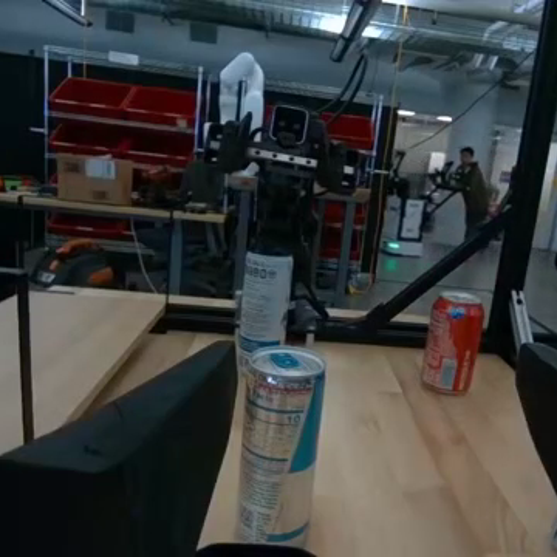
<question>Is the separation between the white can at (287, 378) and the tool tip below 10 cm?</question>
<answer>nope</answer>
